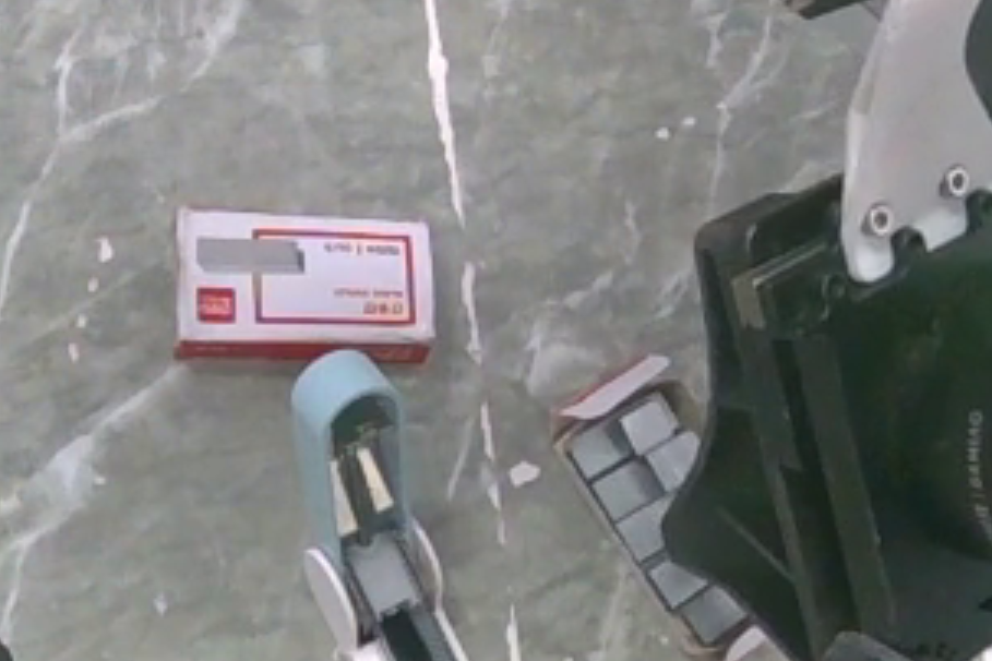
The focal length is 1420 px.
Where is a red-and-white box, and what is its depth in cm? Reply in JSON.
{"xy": [302, 286], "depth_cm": 37.7}
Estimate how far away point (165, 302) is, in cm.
38.3
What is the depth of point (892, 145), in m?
0.250
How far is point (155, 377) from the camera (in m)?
0.376
